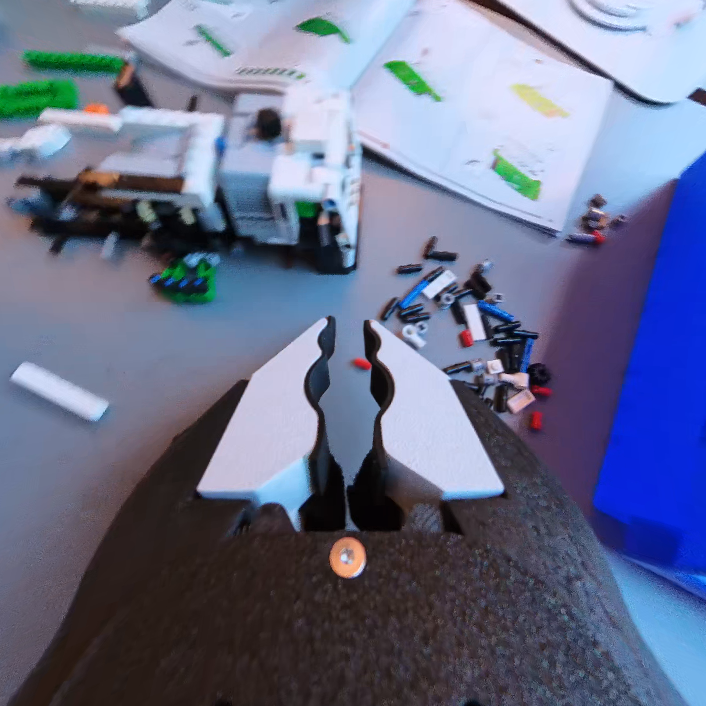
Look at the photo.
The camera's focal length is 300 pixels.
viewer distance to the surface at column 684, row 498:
4.6 inches
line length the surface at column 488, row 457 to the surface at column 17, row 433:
9.2 inches
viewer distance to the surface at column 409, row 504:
2.8 inches
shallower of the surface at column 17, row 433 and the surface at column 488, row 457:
the surface at column 488, row 457
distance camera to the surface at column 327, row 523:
6.1 inches
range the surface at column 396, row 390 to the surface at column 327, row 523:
4.1 inches
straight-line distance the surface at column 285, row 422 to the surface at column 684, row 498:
6.3 inches
